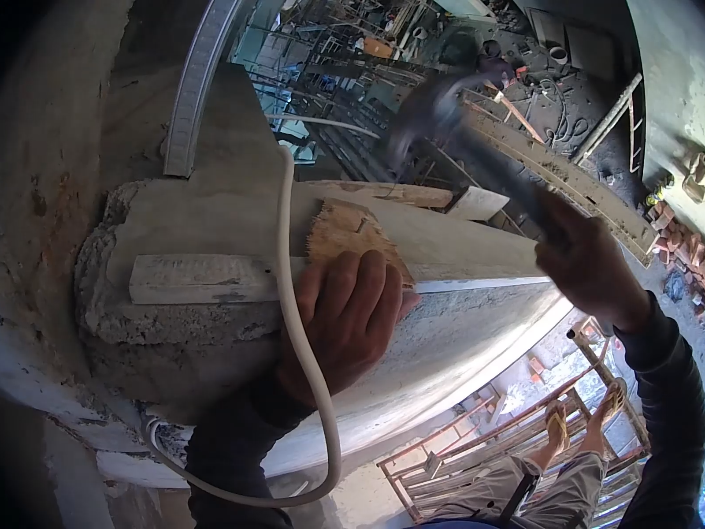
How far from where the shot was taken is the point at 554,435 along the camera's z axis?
2.247 ft

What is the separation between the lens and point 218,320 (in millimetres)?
176

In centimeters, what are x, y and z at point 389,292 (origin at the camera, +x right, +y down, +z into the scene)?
(2.7, 2.0, 19.4)

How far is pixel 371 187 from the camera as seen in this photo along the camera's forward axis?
584 millimetres

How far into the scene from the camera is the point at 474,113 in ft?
3.563

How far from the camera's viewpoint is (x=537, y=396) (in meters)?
2.120

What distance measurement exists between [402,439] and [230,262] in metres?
2.996

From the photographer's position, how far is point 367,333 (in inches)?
7.29

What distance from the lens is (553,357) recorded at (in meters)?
2.081

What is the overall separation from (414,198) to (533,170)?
0.662 meters

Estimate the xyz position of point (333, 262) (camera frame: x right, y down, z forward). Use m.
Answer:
(-0.013, -0.001, 0.192)

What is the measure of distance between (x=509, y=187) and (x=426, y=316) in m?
0.190

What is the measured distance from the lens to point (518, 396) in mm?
2320

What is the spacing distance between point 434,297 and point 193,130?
1.099 ft

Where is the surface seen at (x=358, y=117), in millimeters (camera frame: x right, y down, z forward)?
(31, -1284, 2119)

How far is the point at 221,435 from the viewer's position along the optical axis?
24.3cm

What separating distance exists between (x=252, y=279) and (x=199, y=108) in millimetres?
212
